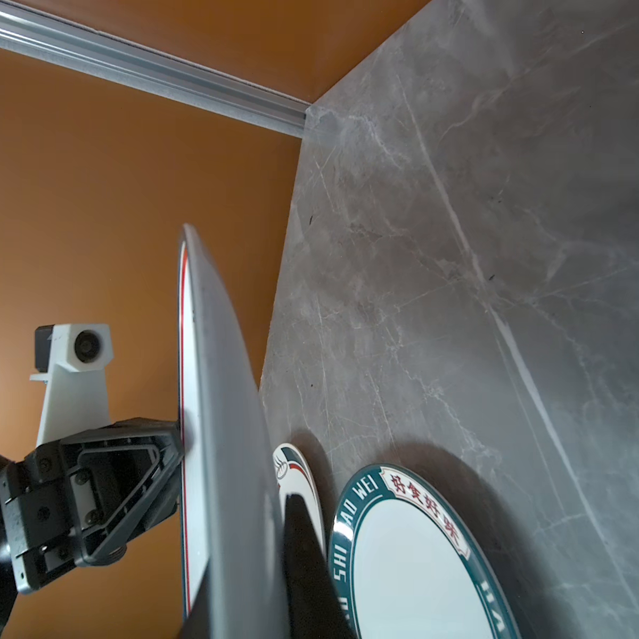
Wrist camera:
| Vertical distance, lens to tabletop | 192 millimetres |
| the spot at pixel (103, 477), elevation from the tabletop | 207 millimetres |
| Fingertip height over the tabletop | 156 millimetres |
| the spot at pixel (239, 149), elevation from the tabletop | 84 millimetres |
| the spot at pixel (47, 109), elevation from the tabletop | 370 millimetres |
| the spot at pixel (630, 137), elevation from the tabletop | 0 millimetres |
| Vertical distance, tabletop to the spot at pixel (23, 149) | 396 millimetres |
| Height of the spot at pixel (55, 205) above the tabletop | 348 millimetres |
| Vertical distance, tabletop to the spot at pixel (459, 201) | 0 millimetres |
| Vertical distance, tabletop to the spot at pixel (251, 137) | 67 millimetres |
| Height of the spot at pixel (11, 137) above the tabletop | 413 millimetres |
